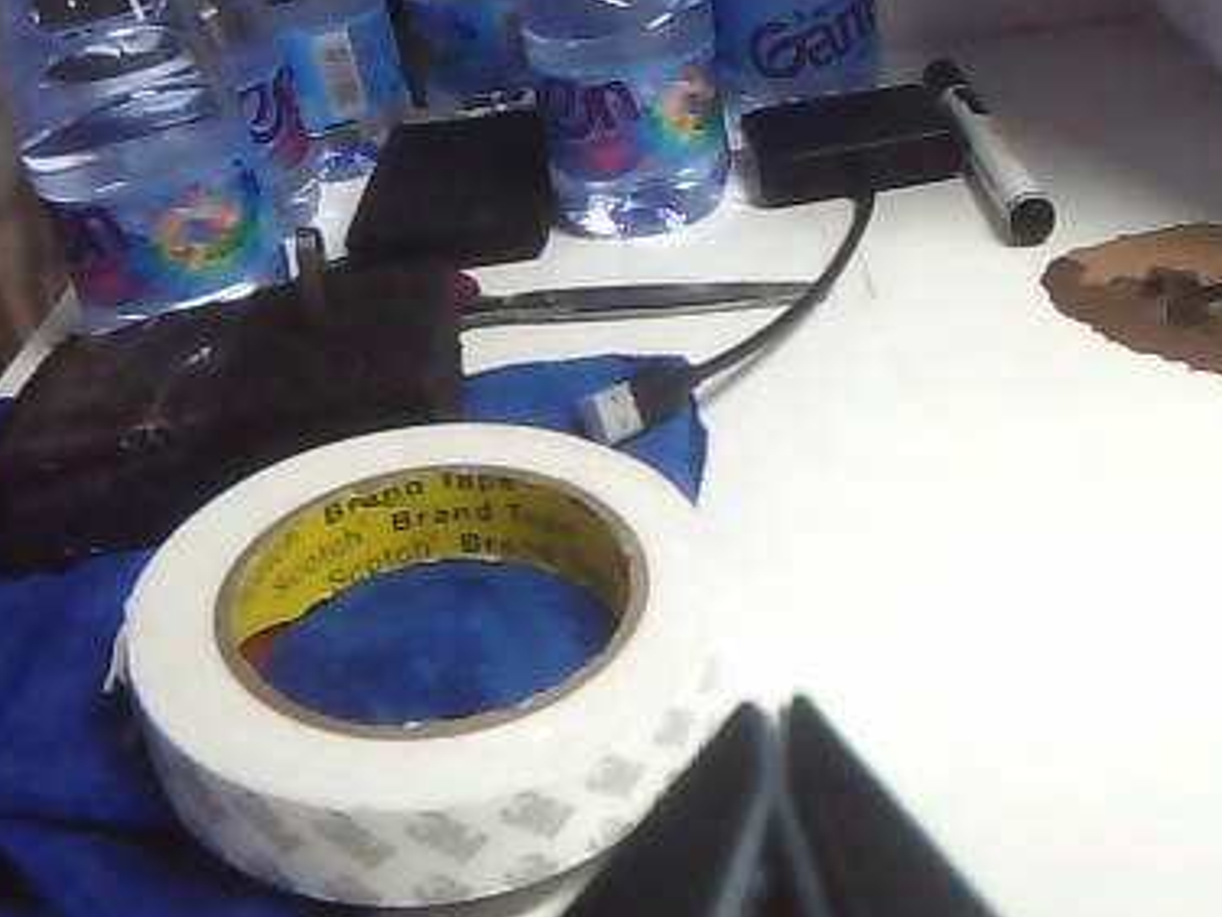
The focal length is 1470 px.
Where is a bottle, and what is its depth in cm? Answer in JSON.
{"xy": [125, 102], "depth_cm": 44.4}
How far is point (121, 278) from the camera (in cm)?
47.0
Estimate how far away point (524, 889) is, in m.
0.286
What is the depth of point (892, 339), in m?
0.445
